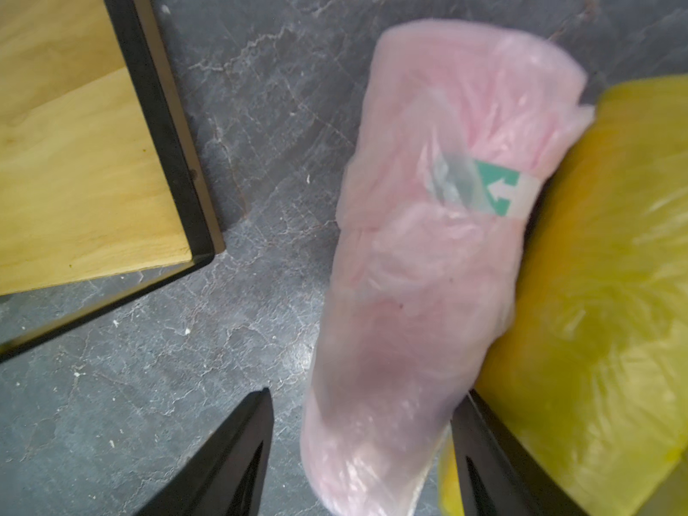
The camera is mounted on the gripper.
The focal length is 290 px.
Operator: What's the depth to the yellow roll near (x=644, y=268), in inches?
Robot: The yellow roll near (x=644, y=268) lies at roughly 2.4 in from the camera.
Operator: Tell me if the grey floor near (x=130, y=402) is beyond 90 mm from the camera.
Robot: yes
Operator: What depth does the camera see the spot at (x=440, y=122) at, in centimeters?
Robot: The estimated depth of the spot at (x=440, y=122) from the camera is 7.0 cm.
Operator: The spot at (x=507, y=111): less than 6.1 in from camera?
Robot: yes
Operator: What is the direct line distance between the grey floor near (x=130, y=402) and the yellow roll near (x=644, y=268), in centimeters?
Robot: A straight line from the grey floor near (x=130, y=402) to the yellow roll near (x=644, y=268) would be 26.9 cm long.
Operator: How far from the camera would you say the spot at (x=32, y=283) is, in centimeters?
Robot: The spot at (x=32, y=283) is at a depth of 18.2 cm.
